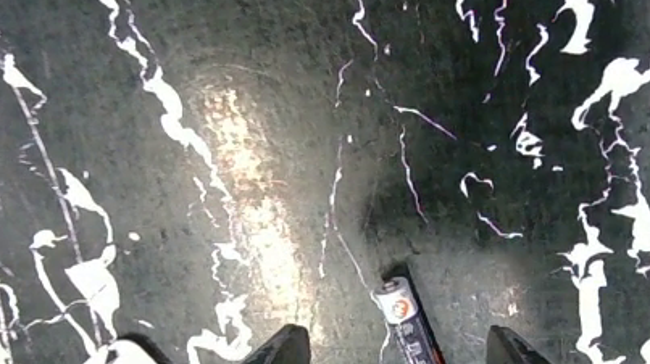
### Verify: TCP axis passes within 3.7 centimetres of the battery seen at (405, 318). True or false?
True

